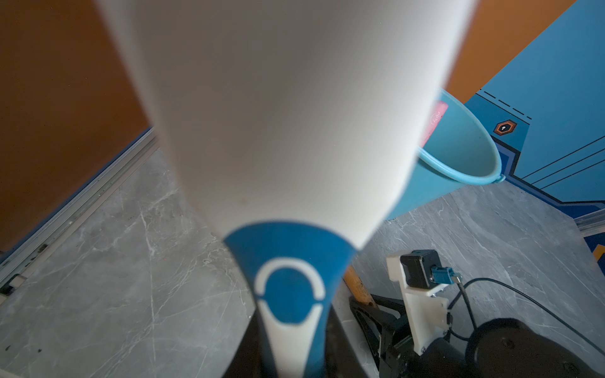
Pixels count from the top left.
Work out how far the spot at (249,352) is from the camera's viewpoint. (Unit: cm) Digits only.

6.6

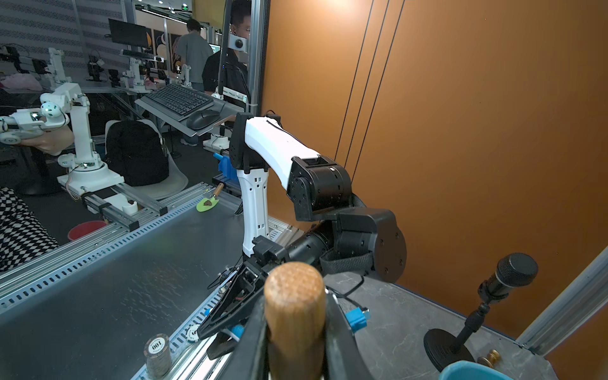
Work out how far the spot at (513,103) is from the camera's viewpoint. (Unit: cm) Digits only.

48.8

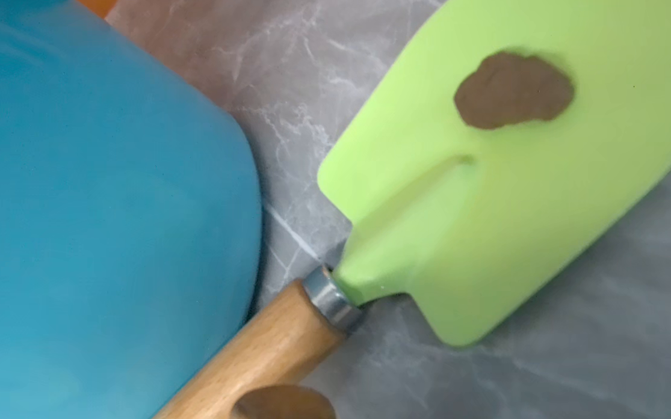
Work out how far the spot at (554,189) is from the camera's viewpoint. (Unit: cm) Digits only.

9.7

